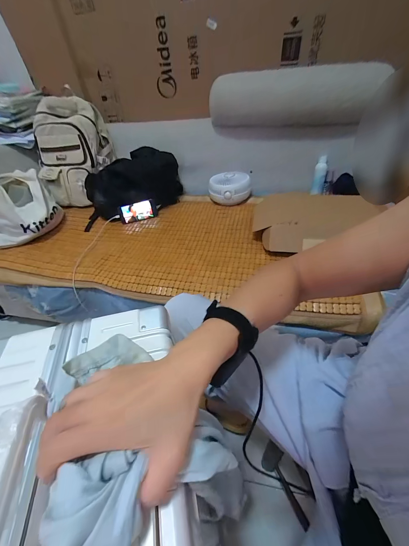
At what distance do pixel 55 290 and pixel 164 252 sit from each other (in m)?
0.41

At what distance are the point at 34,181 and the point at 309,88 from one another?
1227mm

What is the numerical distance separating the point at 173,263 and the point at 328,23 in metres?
1.04

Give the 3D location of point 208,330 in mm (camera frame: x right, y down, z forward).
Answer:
(4, 66, 275)

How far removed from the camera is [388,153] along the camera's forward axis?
101.8cm

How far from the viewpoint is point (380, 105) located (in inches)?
38.89

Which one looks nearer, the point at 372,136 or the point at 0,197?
the point at 0,197

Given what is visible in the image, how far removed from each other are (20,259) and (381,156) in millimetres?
1554

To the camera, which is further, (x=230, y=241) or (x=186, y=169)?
(x=186, y=169)

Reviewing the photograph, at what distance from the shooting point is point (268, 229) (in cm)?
81.9

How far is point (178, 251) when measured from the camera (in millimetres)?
914

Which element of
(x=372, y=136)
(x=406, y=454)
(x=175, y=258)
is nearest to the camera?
(x=406, y=454)

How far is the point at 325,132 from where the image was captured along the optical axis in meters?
1.08

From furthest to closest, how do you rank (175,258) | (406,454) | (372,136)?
1. (372,136)
2. (175,258)
3. (406,454)

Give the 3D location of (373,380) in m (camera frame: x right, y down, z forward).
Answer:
(0.171, 0.109, 0.241)

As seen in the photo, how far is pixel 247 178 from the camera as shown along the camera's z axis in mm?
1068

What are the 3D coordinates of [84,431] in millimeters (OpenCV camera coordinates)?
(-97, 128, 192)

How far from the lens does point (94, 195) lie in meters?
1.07

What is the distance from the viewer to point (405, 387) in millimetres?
210

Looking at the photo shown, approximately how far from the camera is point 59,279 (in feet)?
2.77

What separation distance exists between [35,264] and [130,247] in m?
0.36

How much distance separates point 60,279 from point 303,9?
1342 millimetres

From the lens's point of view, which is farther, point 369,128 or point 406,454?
point 369,128
